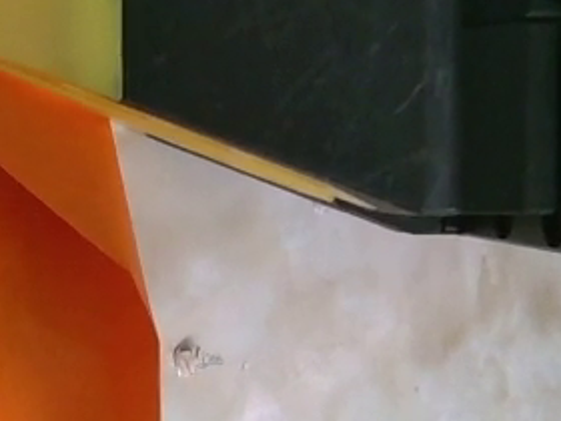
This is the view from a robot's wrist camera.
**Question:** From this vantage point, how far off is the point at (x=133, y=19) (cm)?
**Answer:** Maybe 7.4 cm.

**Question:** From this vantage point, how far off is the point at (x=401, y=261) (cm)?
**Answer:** Maybe 20.4 cm.

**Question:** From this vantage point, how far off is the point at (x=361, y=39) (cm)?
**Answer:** Maybe 7.3 cm.

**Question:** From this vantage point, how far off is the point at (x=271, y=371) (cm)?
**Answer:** Maybe 16.6 cm.

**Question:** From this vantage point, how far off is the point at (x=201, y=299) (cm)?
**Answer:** Maybe 15.3 cm.

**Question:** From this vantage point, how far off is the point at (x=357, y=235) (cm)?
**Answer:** Maybe 19.1 cm.

